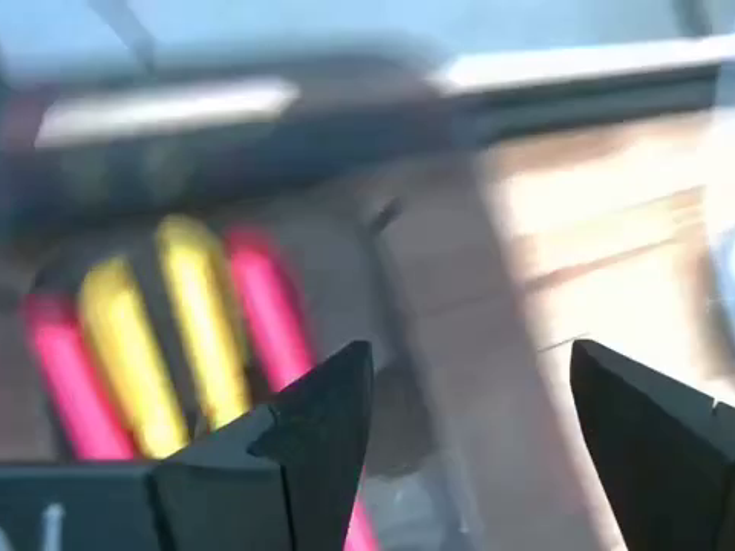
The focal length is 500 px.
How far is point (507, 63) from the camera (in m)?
0.226
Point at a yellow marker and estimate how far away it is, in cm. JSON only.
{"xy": [112, 305], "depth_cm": 15.4}
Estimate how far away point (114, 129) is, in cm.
17.1
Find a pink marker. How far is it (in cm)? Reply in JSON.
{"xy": [98, 436], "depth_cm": 14.5}
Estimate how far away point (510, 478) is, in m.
0.196
